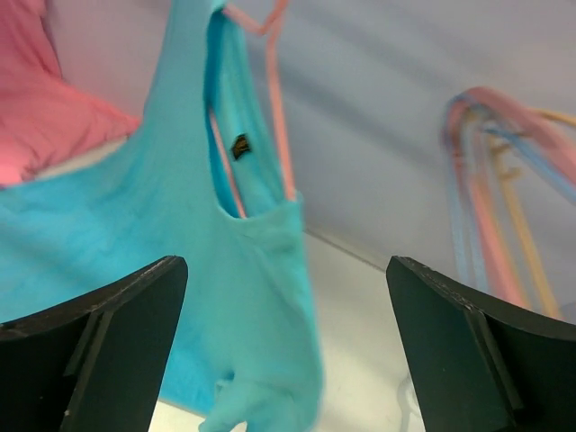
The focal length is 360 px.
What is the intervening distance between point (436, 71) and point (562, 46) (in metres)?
0.12

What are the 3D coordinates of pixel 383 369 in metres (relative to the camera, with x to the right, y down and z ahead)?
(0.162, 0.253, 0.575)

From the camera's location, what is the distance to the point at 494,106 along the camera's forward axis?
1.138 ft

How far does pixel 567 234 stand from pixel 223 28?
0.54 metres

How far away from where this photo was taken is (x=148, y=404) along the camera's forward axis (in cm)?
11.2

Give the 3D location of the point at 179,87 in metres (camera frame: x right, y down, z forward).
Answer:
(-0.102, -0.122, 0.341)

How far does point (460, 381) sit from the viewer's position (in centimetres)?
8.8

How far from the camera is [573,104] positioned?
380 millimetres

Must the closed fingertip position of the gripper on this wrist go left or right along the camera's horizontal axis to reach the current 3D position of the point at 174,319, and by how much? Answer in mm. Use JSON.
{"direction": "left", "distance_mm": 43}

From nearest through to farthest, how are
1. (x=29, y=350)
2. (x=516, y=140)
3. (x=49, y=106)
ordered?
1. (x=29, y=350)
2. (x=516, y=140)
3. (x=49, y=106)

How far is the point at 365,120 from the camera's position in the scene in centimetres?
49.3

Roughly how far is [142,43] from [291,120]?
0.25 m

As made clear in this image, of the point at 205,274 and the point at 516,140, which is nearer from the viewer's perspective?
the point at 516,140

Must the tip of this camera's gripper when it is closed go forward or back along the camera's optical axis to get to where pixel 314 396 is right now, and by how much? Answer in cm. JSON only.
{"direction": "forward", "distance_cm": 8.0}

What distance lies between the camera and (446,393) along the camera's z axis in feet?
0.31

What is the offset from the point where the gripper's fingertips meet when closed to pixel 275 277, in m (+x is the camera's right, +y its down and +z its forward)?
(-0.006, 0.022, 0.091)

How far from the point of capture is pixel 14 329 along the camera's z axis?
0.232 feet

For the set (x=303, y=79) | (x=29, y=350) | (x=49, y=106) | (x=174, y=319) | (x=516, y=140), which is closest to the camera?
(x=29, y=350)

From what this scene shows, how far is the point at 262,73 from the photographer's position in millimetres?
497

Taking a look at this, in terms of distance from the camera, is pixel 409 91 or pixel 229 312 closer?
pixel 229 312

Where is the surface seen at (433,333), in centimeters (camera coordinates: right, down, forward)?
(4.4, 3.5, 10.3)

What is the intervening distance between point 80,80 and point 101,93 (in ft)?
0.14

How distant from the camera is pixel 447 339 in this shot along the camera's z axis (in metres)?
0.09

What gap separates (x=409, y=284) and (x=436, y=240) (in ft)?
1.76

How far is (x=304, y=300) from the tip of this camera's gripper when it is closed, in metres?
0.08

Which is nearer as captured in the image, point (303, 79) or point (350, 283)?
point (303, 79)

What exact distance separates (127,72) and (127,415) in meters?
0.61
